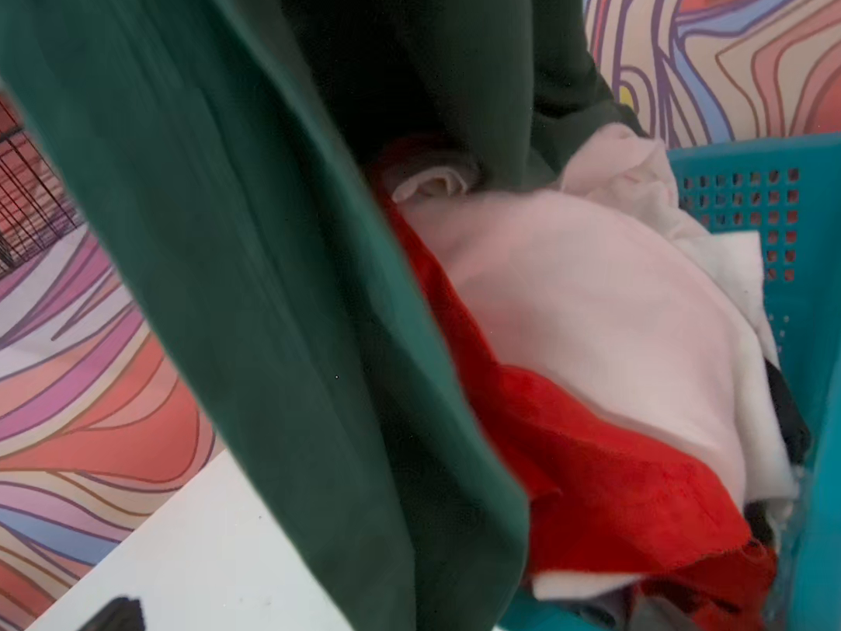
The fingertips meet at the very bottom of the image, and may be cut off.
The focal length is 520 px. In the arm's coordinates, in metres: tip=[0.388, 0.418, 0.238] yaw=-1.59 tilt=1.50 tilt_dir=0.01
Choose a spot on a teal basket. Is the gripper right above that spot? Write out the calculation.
Teal basket: pixel (810, 189)
Where the gripper would land: below the image
Gap right in the image ≈ 0.266 m
Gap up in the image ≈ 0.286 m
Image right, in the arm's axes = (cos(yaw), sin(yaw)) = (cos(-1.59), sin(-1.59)) = (-0.019, -1.000)
Image up, in the arm's axes = (-sin(yaw), cos(yaw)) = (1.000, -0.019)
Move = gap right × image right + gap up × image up = 0.266 × (-0.019, -1.000) + 0.286 × (1.000, -0.019) = (0.281, -0.271) m
New position = tip + move = (0.388, 0.418) + (0.281, -0.271) = (0.669, 0.147) m
Distance to move = √(0.281² + (-0.271)²) = 0.390 m
Lined up (within 0.02 m)? 0.390 ≥ 0.02, so no
